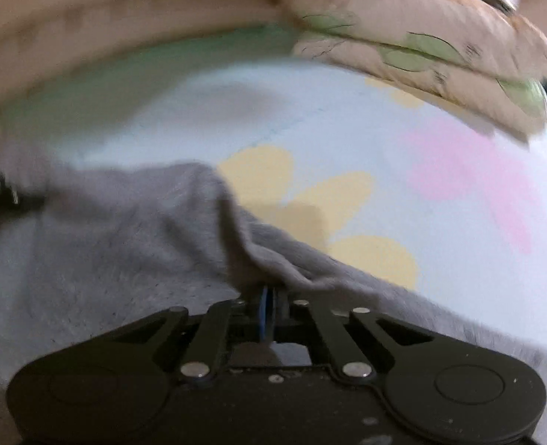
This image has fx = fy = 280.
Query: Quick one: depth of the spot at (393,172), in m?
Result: 0.247 m
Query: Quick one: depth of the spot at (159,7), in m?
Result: 0.519 m
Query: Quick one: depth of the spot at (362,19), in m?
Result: 0.465 m
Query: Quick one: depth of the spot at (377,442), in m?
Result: 0.036 m
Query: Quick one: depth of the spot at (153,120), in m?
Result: 0.301 m
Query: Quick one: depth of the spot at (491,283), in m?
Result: 0.157 m
